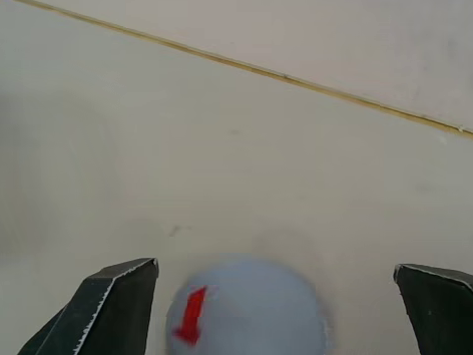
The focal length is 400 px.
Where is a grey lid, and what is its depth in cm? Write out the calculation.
Location: (250, 338)
Opposite edges: (166, 339), (329, 339)
Size in pixels = 329 − 166 = 163 px
Actual size ≈ 5.1 cm
Distance = focal length × actual size ÷ size in pixels = 400 × 5.1 ÷ 163 = 12.5 cm
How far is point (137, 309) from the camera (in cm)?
8.6
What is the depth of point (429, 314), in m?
0.09
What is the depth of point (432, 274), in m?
0.09
